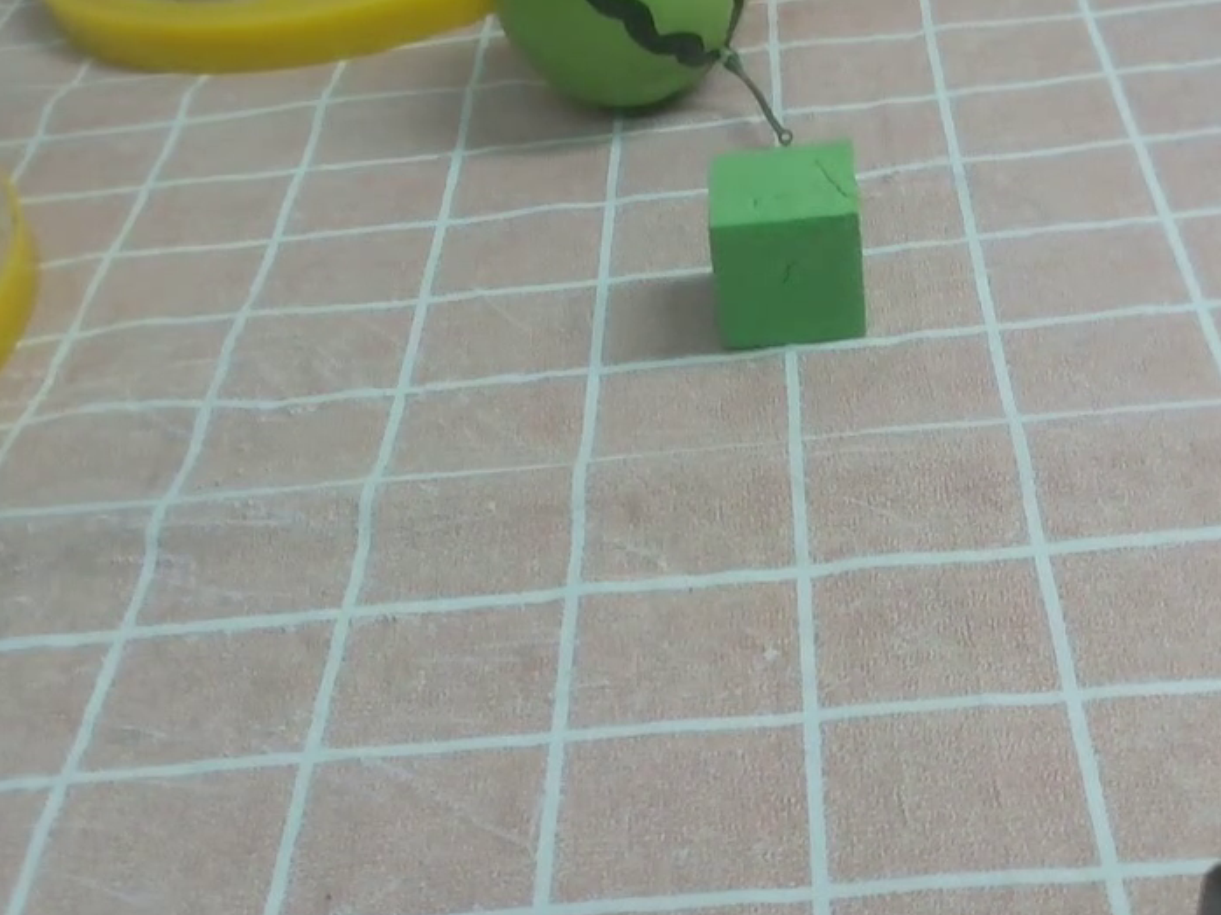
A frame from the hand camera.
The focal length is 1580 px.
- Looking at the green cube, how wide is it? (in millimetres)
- 36 mm.
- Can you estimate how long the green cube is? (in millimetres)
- 51 mm.
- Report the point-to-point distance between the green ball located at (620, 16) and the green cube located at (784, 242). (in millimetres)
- 116 mm.
